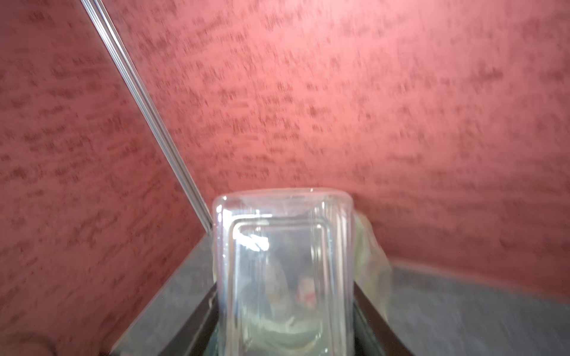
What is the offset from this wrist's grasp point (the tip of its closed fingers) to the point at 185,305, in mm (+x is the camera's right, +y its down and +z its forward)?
(-292, 330, 519)

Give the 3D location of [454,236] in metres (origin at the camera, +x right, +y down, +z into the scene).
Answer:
(0.413, 0.143, 0.479)

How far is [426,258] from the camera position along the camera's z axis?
54.7cm

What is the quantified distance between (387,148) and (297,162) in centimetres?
22.2

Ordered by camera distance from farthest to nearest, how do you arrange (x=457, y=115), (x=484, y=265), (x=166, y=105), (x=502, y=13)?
(x=166, y=105) > (x=484, y=265) > (x=457, y=115) > (x=502, y=13)

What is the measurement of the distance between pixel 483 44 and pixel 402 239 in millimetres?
431

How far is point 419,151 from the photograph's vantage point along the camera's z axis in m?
0.404

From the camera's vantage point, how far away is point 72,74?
1.677 ft

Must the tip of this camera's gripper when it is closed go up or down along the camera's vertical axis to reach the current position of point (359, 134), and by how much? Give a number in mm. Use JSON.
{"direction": "up", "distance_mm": 129}

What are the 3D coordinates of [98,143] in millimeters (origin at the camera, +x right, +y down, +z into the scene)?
(-516, -77, 562)

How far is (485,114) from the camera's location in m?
0.333

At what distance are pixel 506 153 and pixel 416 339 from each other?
0.392m

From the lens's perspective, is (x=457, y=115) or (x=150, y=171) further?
(x=150, y=171)

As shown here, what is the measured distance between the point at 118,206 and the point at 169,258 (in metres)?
0.268

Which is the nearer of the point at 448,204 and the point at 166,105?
the point at 448,204

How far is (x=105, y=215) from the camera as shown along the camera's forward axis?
583 millimetres

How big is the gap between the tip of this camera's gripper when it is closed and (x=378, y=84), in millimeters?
387

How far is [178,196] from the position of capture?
792 millimetres

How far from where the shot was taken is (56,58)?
484 mm

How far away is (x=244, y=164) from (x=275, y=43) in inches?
13.52

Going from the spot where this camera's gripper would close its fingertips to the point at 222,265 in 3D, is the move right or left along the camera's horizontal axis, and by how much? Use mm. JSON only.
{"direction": "left", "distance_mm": 24}

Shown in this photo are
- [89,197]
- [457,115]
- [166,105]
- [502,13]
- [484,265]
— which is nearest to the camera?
[502,13]

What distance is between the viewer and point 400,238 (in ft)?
1.788

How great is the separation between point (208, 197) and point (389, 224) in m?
0.679

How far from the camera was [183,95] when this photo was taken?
595 millimetres

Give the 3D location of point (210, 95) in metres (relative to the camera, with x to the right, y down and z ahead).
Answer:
(-0.194, -0.199, 0.549)
